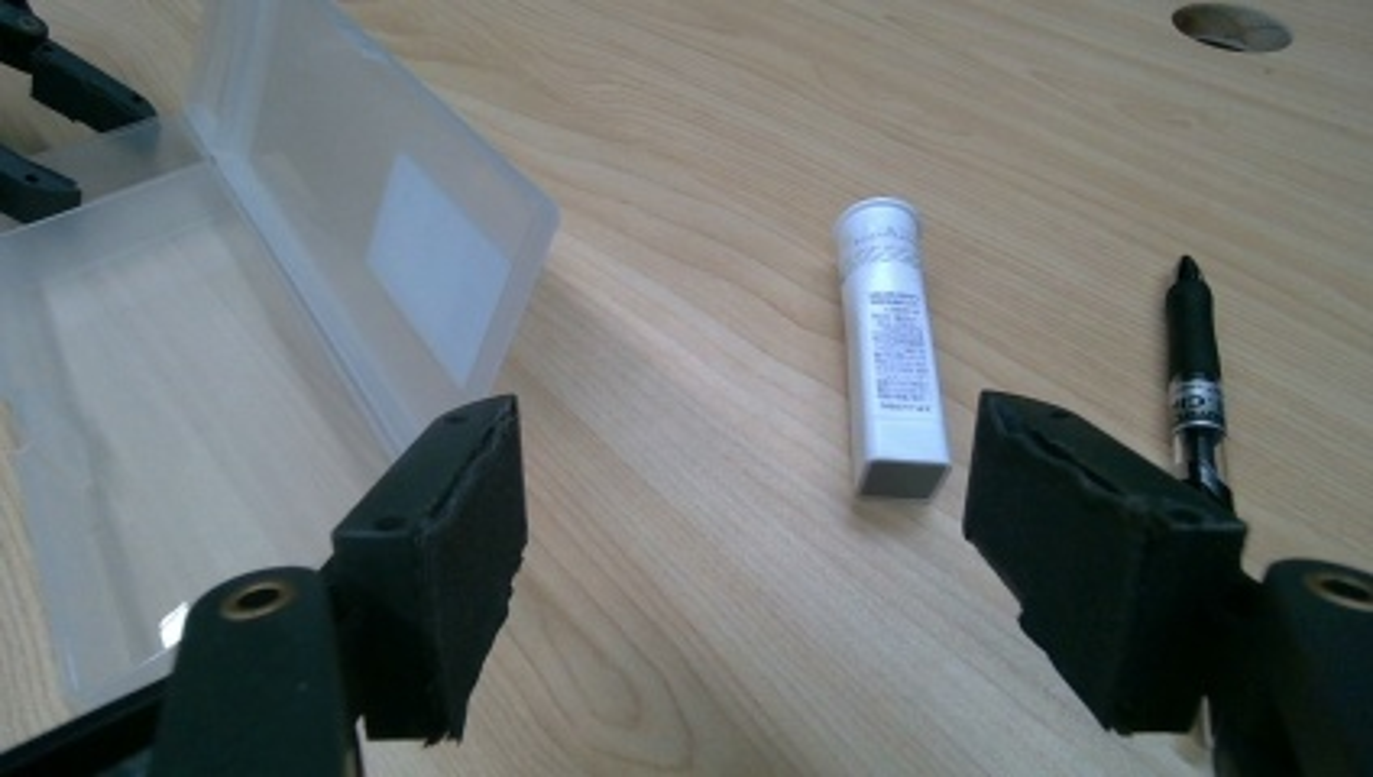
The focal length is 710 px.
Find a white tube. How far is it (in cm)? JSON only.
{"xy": [888, 344], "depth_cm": 17.9}
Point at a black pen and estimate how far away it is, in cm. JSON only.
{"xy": [1193, 380], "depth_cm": 18.6}
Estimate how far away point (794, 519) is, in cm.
17.2
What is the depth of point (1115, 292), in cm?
21.8
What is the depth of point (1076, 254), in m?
0.23
